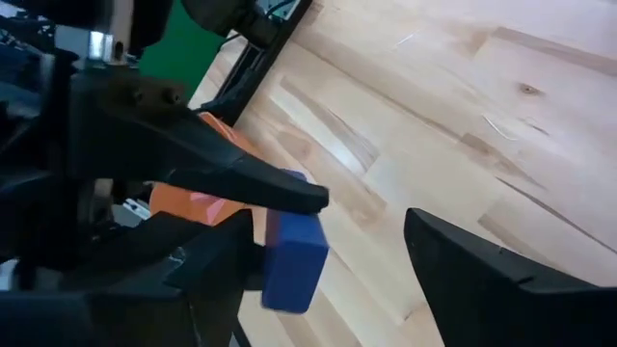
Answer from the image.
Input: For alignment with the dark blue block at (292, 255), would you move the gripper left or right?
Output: Left
